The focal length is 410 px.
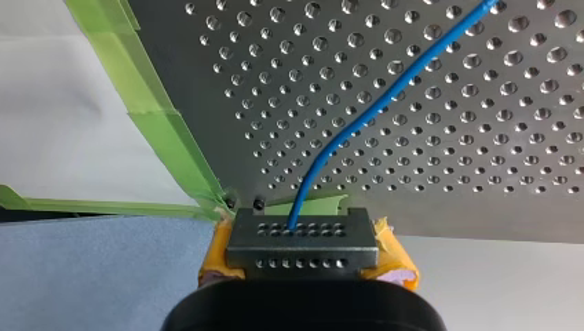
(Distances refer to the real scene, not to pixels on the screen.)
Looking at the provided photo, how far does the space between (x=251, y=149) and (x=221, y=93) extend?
0.057 metres

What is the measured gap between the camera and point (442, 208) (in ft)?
1.096

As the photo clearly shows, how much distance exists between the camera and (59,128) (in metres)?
0.368

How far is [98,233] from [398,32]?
427 mm

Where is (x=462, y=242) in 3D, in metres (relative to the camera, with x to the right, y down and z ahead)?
(0.151, 0.058, 0.374)

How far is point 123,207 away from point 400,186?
30.9 centimetres

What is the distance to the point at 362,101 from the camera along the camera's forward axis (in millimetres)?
267

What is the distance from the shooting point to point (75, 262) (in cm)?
53.6

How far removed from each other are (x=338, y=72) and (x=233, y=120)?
0.301 feet

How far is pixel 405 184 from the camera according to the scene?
1.049 feet

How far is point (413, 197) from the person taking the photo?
33.1cm

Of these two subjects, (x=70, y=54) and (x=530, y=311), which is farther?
(x=530, y=311)

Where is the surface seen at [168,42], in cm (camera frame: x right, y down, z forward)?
(-7.9, -8.5, 26.2)

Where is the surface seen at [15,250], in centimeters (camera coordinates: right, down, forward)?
(-35.9, 9.4, 53.8)

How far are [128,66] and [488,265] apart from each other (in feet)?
1.168

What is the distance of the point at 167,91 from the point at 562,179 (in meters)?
0.281

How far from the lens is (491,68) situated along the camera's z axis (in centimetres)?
22.9

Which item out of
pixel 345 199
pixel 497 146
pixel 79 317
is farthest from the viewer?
pixel 79 317

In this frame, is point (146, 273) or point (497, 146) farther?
point (146, 273)

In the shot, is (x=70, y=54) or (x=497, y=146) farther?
(x=70, y=54)

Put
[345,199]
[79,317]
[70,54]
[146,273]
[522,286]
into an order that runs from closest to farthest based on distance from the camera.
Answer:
[70,54] < [345,199] < [522,286] < [146,273] < [79,317]

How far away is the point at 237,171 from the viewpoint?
0.354m

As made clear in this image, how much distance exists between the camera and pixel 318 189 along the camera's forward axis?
1.145 ft
